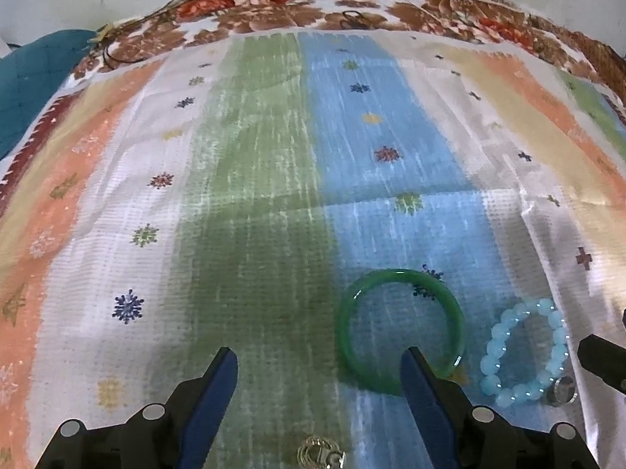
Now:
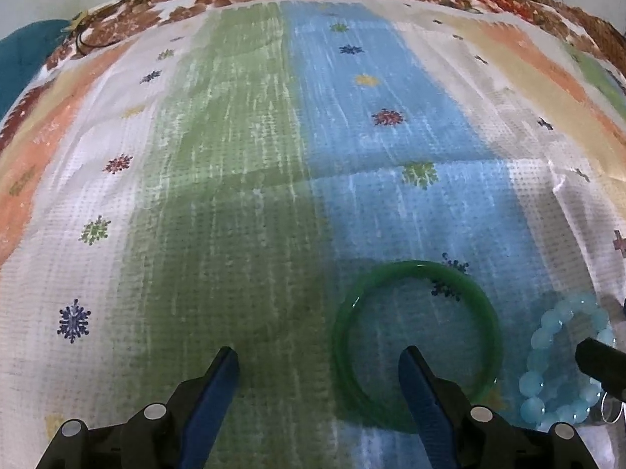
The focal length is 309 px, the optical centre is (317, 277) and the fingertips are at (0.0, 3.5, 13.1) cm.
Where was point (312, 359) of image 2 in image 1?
[322, 338]
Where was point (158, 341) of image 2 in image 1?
[203, 322]
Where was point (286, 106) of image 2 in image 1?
[304, 141]
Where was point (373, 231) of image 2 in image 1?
[370, 247]
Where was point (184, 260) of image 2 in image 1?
[226, 263]
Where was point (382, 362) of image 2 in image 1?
[374, 342]
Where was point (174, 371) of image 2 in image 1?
[215, 343]
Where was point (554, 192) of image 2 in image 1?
[522, 216]
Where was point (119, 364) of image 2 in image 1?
[169, 339]
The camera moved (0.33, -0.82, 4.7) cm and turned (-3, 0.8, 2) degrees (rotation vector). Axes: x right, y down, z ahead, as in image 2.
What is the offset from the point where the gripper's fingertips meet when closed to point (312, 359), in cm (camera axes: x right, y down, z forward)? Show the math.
In image 1: (322, 338)
Lens distortion: small
Without the rotation = (322, 338) rotated by (3, -0.8, -2) degrees = (319, 321)
Parallax in y = 321 - 359 = -38 px
Pixels from centre = 321 - 277 = 44 px
Depth = (focal length × move down - pixels from centre × move ahead) / parallax = (309 × (-0.82) - 44 × 4.7) / (-38) = (-253.38 - 206.8) / (-38) = -460.18 / (-38) = 12.1 cm
Right of the camera = (x - centre x) × depth / focal length = (312 - 317) × 12.1 / 309 = -0.2 cm
Down from the camera = (y - centre y) × depth / focal length = (359 - 277) × 12.1 / 309 = 3.2 cm
From the fingertips = (right, down, depth) - fingertips = (-0.2, 3.2, 12.1) - (0.0, 3.5, 13.1) = (-0.2, -0.3, -1.0) cm
Would the fingertips close on that exact spot? yes
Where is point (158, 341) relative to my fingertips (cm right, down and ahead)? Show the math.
In image 1: (203, 322)
Lens distortion: too large to triangulate
Depth ≈ 11.9 cm
Right of the camera ≈ -6.9 cm
Down from the camera ≈ 2.8 cm
From the fingertips = (right, down, depth) - fingertips = (-6.9, 2.8, 11.9) - (0.0, 3.5, 13.1) = (-6.9, -0.7, -1.2) cm
Would the fingertips close on that exact spot? no
